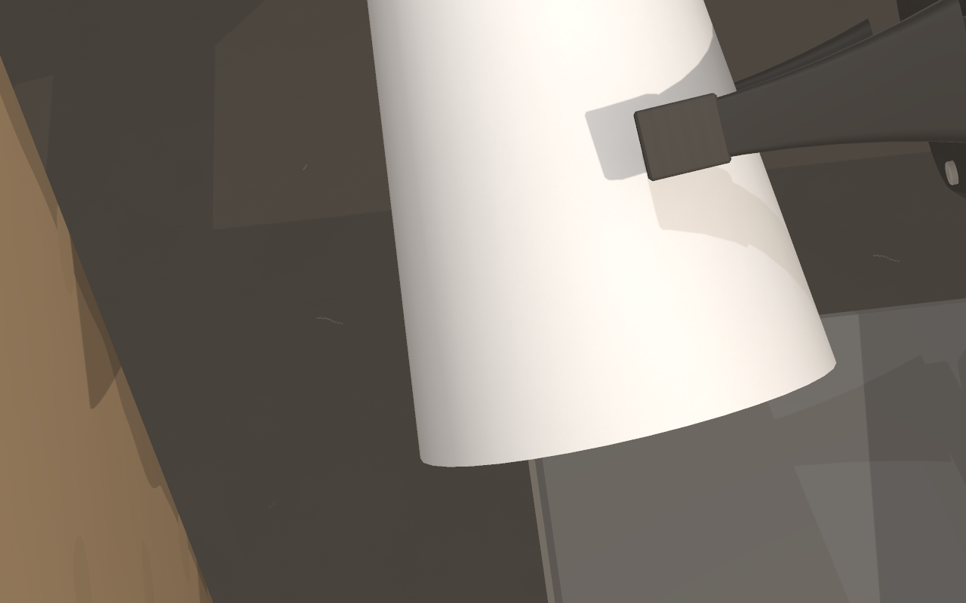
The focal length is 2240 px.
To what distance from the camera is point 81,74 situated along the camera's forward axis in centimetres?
147.0

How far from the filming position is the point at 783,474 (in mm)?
638

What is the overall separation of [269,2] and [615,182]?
1106mm

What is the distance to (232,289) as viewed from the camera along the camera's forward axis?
1413 mm

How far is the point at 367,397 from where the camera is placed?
138.6 centimetres

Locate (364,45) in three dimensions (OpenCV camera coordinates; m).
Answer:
(-0.078, -0.169, 1.480)

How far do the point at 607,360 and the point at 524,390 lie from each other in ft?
0.05

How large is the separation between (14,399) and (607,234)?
0.12m

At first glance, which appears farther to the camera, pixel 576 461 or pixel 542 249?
pixel 576 461

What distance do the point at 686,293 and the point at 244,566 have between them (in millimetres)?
961

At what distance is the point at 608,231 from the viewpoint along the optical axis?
412 mm

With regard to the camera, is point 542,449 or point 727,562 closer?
point 542,449

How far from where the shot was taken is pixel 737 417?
0.65 meters

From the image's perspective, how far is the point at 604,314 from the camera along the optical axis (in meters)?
0.41

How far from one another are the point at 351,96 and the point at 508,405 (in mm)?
1063

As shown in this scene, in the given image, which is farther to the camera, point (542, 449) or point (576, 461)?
point (576, 461)

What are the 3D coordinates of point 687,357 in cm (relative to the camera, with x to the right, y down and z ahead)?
(3.8, 1.0, 41.2)

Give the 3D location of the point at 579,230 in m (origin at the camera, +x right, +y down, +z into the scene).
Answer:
(0.018, -0.013, 0.412)

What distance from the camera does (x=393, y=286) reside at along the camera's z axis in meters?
1.42

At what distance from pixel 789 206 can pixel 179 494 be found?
42.7 centimetres

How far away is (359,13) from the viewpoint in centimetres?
148.9
